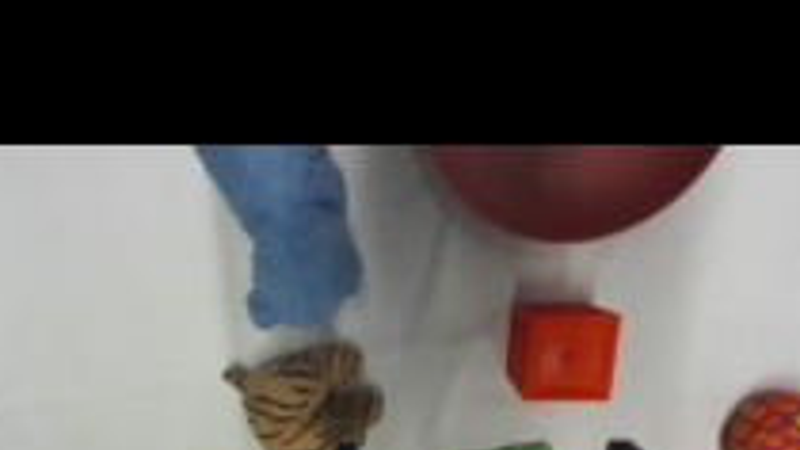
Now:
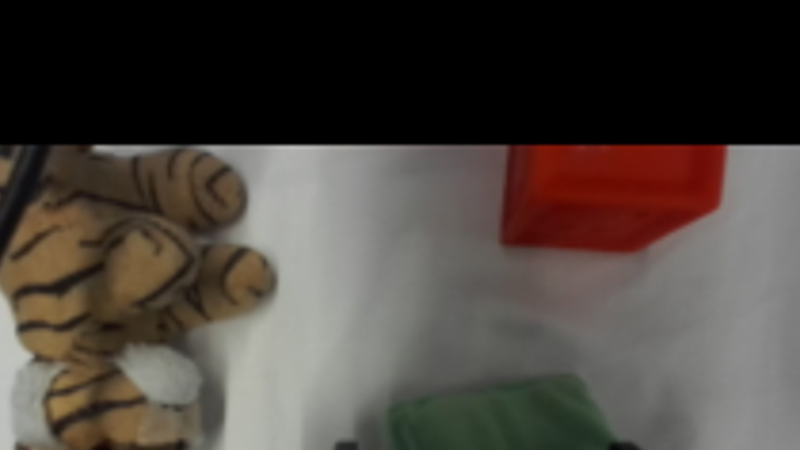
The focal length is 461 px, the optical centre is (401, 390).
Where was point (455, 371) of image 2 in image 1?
[483, 443]
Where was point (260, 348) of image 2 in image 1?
[376, 440]
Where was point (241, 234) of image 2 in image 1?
[360, 381]
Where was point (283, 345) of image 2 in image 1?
[389, 437]
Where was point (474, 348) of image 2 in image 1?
[492, 431]
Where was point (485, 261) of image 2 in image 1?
[497, 387]
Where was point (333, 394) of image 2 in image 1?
out of view
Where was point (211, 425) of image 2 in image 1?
out of view
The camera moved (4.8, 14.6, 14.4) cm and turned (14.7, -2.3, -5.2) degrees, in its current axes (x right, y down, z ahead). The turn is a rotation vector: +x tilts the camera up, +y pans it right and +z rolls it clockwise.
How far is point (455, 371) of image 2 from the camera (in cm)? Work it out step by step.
Match in image 1: (483, 443)
Lens distortion: small
Corrected for the turn = (483, 443) rotated by (-14.7, 2.3, 5.2) degrees = (497, 579)
Parallax in y = 579 - 371 = 208 px
Pixels from centre = 579 - 390 = 189 px
Depth = (focal length * move down - pixels from centre * move ahead) / parallax = (461 * 14.6 - 189 * 14.4) / 208 = (6730.6 - 2721.6) / 208 = 4009 / 208 = 19.3 cm
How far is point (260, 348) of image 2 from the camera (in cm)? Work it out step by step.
Match in image 1: (376, 440)
Lens distortion: small
Corrected for the turn = (376, 440) rotated by (-14.7, 2.3, 5.2) degrees = (383, 564)
Parallax in y = 564 - 348 = 216 px
Pixels from centre = 564 - 390 = 174 px
Depth = (focal length * move down - pixels from centre * move ahead) / parallax = (461 * 14.6 - 174 * 14.4) / 216 = (6730.6 - 2505.6) / 216 = 4225 / 216 = 19.6 cm
